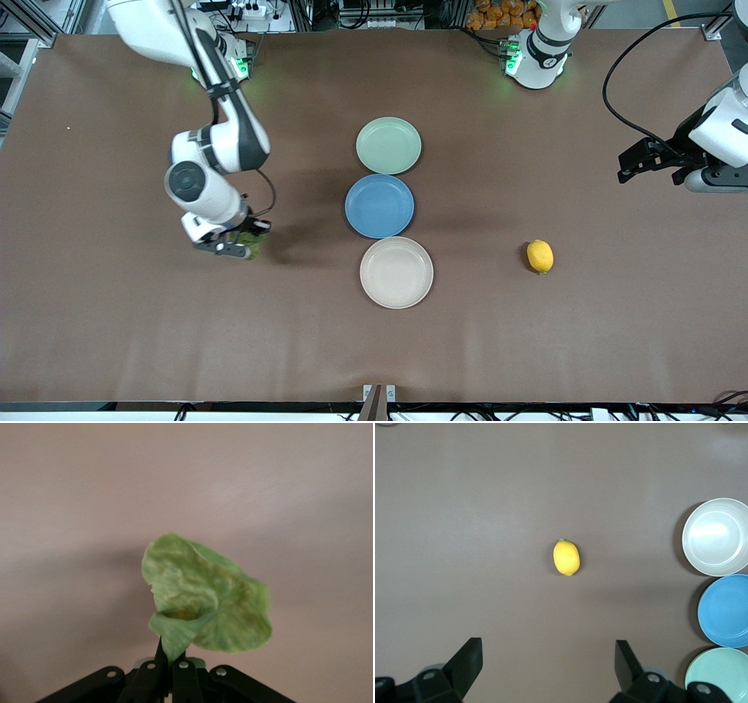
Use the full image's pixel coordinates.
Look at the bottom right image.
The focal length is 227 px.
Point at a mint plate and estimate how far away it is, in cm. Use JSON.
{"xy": [718, 676], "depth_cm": 60.9}
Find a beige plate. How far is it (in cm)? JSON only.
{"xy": [717, 536], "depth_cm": 57.9}
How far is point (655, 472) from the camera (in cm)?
57.6
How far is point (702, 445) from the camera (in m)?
0.571
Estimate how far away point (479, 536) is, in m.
0.589
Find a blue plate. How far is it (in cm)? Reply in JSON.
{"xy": [726, 611], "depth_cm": 59.8}
